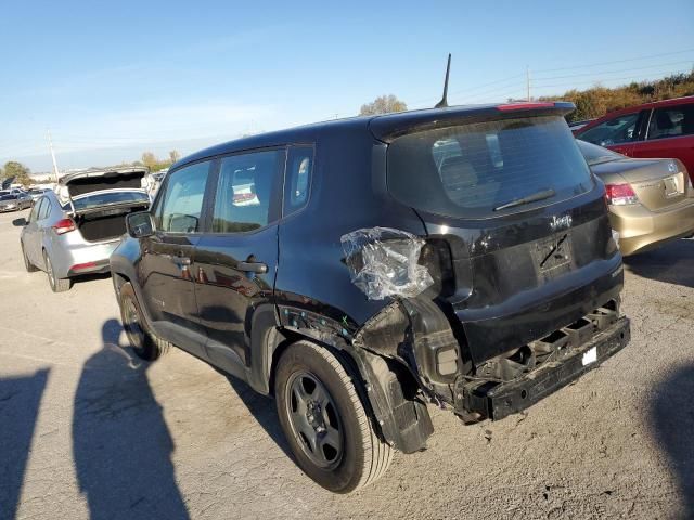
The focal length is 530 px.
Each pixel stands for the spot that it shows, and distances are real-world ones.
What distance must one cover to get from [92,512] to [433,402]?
2001 millimetres

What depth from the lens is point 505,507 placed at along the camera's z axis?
258 centimetres

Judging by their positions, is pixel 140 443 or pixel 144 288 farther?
pixel 144 288

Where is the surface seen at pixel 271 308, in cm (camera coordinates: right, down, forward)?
(-42, 27, 294)

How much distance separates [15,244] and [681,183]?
17.8 metres

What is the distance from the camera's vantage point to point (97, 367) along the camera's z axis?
5.10 m

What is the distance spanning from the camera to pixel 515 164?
2689mm

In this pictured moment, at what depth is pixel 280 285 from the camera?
286 centimetres

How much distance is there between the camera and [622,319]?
10.1 feet

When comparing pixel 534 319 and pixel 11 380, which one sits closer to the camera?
pixel 534 319

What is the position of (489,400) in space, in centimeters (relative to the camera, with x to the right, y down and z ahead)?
(61, 60, 227)

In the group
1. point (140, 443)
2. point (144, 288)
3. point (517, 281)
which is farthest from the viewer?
point (144, 288)

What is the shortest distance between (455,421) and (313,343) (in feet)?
4.14

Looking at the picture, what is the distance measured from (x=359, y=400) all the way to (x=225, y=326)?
4.21 ft

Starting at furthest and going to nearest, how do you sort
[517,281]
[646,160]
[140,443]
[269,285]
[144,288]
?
1. [646,160]
2. [144,288]
3. [140,443]
4. [269,285]
5. [517,281]

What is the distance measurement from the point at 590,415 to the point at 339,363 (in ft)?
5.65

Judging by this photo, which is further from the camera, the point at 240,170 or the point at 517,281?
the point at 240,170

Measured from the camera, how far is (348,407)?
8.39ft

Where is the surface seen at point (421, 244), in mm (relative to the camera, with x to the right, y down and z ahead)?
(327, -69, 2330)

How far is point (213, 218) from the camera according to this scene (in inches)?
140

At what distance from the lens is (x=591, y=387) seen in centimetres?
358

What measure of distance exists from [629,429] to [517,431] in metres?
0.62

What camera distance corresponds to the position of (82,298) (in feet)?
26.8
